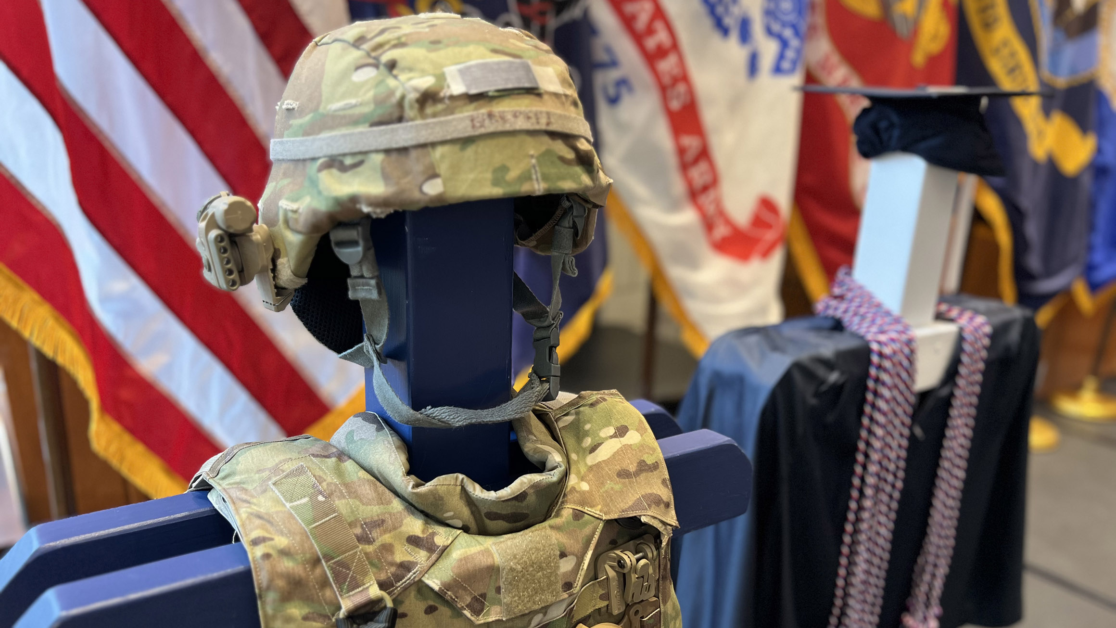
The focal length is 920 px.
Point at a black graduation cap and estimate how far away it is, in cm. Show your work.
Position in the image: (928, 123)
Edge pixels: (803, 89), (990, 134)
Size in pixels = √((990 − 803)² + (134 − 89)²) = 192 px
Physical size ≈ 25.7 cm
Distance from the camera = focal length × physical size ÷ size in pixels = 920 × 25.7 ÷ 192 = 123.1 cm
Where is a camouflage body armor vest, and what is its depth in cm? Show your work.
Position in the image: (459, 525)
Edge pixels: (191, 488), (677, 525)
Size in pixels = √((677 − 191)² + (525 − 488)²) = 487 px
Physical size ≈ 35.8 cm
Distance from the camera = focal length × physical size ÷ size in pixels = 920 × 35.8 ÷ 487 = 67.6 cm
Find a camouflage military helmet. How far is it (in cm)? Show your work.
Position in the image: (412, 161)
Edge pixels: (218, 285), (573, 87)
Size in pixels = √((573 − 218)² + (285 − 87)²) = 406 px
Physical size ≈ 27.2 cm
Distance from the camera = focal length × physical size ÷ size in pixels = 920 × 27.2 ÷ 406 = 61.6 cm
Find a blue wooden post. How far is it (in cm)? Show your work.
Position in the image: (450, 328)
Edge pixels: (445, 206), (457, 469)
Size in pixels = √((457 − 445)² + (469 − 206)²) = 263 px
Physical size ≈ 19.6 cm
Distance from the camera = focal length × physical size ÷ size in pixels = 920 × 19.6 ÷ 263 = 68.6 cm
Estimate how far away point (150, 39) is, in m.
1.353
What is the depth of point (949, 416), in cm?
134.4
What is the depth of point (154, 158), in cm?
140.3
